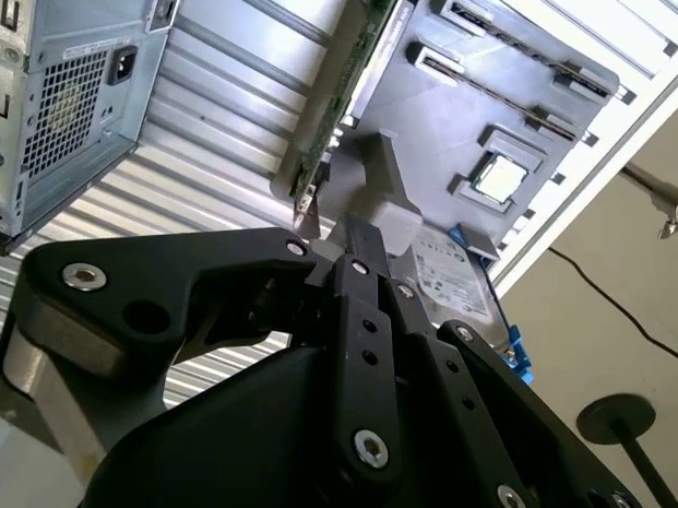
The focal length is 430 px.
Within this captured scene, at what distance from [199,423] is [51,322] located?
0.027 meters

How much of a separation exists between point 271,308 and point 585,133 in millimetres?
356

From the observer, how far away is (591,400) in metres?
1.763

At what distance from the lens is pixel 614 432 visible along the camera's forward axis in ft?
6.092

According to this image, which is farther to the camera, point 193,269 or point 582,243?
point 582,243

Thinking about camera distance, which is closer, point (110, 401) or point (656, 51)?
point (110, 401)

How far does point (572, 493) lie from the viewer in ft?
0.257

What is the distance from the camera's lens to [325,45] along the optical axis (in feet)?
1.059

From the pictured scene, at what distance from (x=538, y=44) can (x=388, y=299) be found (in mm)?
291

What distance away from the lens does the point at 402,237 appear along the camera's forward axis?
247mm

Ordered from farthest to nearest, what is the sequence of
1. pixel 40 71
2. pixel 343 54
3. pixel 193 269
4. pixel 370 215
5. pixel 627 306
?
pixel 627 306 → pixel 343 54 → pixel 370 215 → pixel 40 71 → pixel 193 269

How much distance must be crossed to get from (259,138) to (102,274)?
1.009 feet

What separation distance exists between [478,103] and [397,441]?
1.070ft

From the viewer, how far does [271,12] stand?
311 millimetres

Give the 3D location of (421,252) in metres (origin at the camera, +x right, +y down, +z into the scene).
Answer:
(0.065, -0.001, 0.339)

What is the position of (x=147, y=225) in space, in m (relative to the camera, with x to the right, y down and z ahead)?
(-0.180, -0.027, 0.405)

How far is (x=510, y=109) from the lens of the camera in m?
0.341

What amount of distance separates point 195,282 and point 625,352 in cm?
192.2

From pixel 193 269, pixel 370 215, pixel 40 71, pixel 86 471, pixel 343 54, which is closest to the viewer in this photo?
pixel 86 471

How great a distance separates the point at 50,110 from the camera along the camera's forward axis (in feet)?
0.763

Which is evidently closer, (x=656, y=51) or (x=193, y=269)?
(x=193, y=269)

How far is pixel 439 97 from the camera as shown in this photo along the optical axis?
0.336 meters

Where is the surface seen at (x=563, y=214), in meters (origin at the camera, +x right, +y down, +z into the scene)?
(0.210, -0.037, 0.400)
